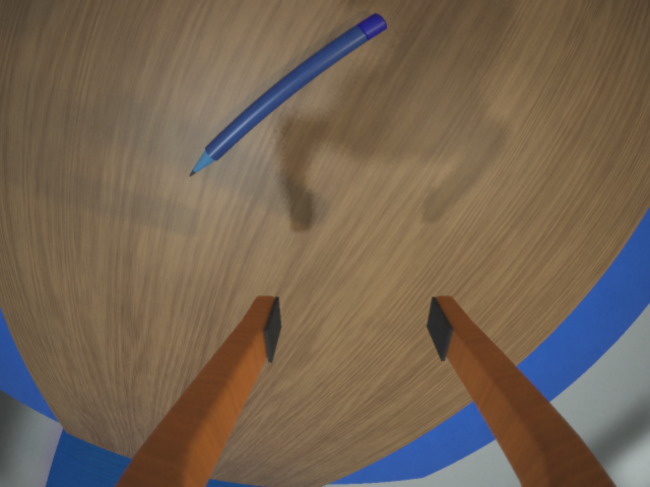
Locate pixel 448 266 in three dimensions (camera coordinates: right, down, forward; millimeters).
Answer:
(94, 17, 216)

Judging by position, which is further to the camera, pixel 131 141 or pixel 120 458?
pixel 120 458

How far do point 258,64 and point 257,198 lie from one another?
0.251ft

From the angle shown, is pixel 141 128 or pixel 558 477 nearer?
pixel 558 477

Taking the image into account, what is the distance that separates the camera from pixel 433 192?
0.181m

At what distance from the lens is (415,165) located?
0.170 m

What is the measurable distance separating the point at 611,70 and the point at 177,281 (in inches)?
14.84

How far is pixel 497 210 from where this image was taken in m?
0.192

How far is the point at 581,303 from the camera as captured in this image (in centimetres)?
173.4

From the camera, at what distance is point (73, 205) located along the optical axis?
0.158 metres

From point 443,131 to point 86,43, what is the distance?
0.711 ft

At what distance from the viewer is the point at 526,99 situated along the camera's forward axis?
14.8 centimetres

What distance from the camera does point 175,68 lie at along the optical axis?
12.6 cm

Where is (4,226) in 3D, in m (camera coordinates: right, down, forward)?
(-0.278, -0.015, 0.155)

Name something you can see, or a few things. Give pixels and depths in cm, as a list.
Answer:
- pen [289,87]: 13.2 cm

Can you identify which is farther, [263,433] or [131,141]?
[263,433]

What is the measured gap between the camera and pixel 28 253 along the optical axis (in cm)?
17.2

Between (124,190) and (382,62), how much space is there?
0.555ft
